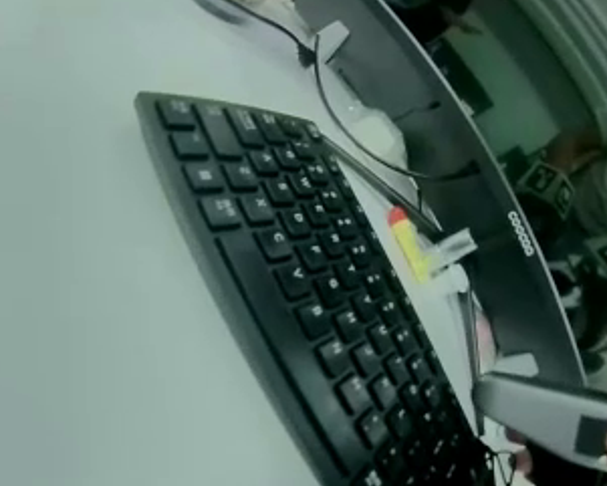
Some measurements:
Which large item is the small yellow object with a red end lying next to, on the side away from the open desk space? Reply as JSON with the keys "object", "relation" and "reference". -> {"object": "small yellow object with a red end", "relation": "between", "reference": "the keyboard and the monitor"}
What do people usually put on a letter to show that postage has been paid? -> A stamp
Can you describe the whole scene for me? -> The photo shows a pale desk seen at a steep tilt, with a black computer keyboard across the middle. Behind it are a dark monitor with reflections on its screen, some dark cables and a small yellow item with a red end. Part of a light grey arm-like object reaches in from the lower right.
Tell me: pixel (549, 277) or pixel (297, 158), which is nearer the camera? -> pixel (297, 158)
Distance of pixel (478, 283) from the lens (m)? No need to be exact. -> ~0.36 m
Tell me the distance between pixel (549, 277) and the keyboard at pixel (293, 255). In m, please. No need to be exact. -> ~0.24 m
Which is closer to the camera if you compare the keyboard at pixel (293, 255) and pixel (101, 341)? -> pixel (101, 341)
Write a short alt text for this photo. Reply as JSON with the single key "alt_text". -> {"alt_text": "A tilted view of a black keyboard on a pale desk, in front of a dark monitor"}
